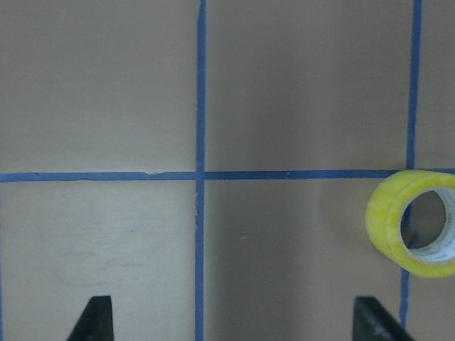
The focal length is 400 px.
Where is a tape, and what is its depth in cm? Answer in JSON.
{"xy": [446, 255], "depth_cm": 44.8}
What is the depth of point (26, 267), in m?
0.477
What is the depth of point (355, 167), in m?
0.462
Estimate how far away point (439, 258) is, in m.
0.448
